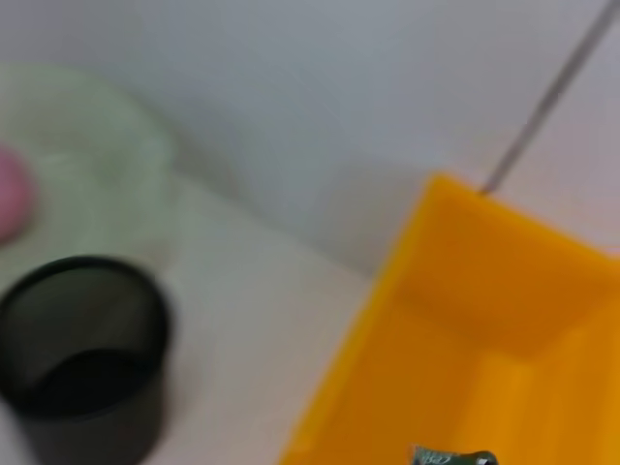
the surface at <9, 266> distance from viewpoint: 38.7 centimetres
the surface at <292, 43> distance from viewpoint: 34.2 centimetres
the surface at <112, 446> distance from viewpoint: 28.7 centimetres
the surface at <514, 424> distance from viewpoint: 38.6 centimetres
